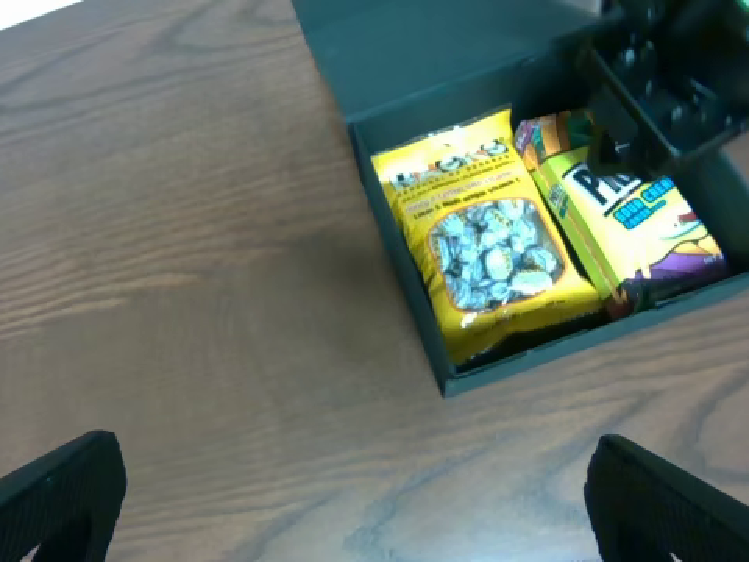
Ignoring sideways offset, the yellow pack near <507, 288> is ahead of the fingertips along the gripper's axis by twenty-three centimetres.
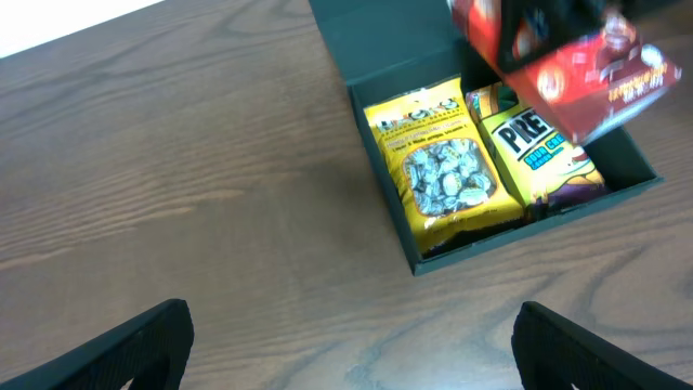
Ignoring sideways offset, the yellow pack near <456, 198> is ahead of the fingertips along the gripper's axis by twenty-three centimetres.
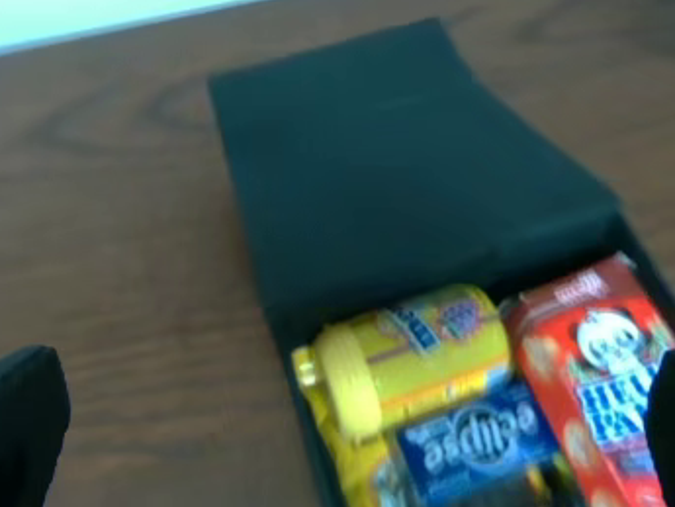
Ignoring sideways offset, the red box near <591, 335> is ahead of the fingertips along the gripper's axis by seventeen centimetres.
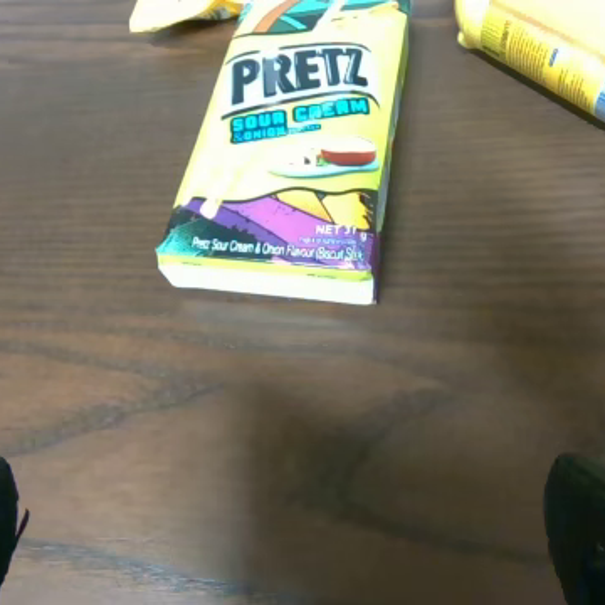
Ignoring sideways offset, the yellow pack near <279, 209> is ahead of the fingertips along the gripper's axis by eleven centimetres.
